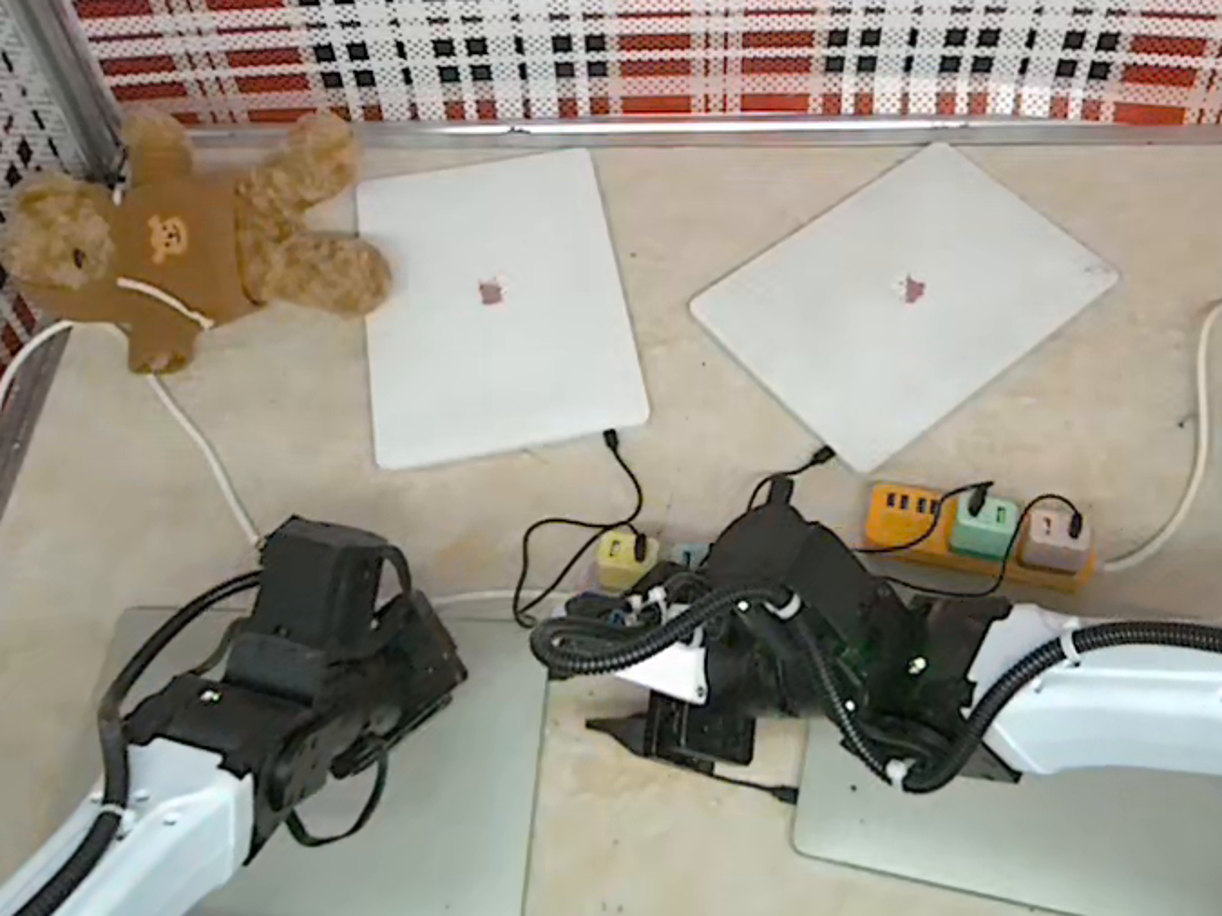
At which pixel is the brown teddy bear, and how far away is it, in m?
(165, 248), 1.047 m
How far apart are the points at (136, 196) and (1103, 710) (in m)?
0.824
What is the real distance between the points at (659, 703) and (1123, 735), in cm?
27.9
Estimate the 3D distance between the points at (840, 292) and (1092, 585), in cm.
32.0
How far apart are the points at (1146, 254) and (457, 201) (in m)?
0.610
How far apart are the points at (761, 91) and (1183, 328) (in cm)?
44.2
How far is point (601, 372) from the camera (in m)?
1.057
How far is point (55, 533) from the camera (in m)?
0.995
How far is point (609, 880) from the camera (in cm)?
83.4
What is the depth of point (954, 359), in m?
1.069
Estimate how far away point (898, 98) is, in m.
1.277
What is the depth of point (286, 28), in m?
1.197
